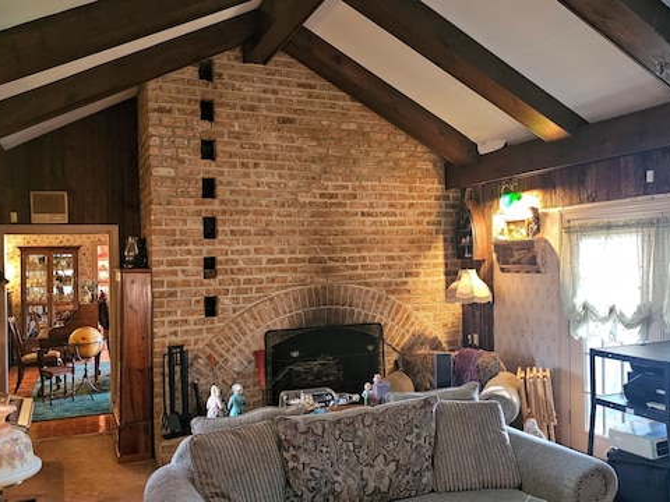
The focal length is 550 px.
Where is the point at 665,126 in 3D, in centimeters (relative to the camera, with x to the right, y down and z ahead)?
(208, -79, 345)

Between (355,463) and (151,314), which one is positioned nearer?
(355,463)

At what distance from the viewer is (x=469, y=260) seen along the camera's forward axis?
5.50m

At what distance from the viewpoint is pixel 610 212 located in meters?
4.03

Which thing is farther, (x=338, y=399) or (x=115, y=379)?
(x=115, y=379)

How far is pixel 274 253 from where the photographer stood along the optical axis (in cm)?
497

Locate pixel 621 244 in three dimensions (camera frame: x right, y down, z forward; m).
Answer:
(2.07, -0.05, 3.95)

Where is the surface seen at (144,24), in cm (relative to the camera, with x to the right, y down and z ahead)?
(-112, -134, 328)

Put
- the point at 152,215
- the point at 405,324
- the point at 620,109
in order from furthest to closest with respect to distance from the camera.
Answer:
the point at 405,324
the point at 152,215
the point at 620,109

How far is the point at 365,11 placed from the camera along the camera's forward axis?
387 cm

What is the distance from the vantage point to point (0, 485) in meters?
1.67

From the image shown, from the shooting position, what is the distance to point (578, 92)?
12.4ft

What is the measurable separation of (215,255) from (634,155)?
3326mm

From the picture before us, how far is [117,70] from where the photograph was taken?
4.13m

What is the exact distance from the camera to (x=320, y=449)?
2548 millimetres

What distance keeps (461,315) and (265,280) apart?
2087mm

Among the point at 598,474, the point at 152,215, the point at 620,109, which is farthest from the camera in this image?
the point at 152,215

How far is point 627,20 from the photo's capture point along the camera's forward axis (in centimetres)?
284

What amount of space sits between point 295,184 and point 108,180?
6.19 ft

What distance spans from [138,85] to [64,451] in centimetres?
326

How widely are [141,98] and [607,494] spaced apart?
179 inches

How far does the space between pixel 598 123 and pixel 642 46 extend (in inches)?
40.2

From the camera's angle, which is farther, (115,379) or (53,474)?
(115,379)
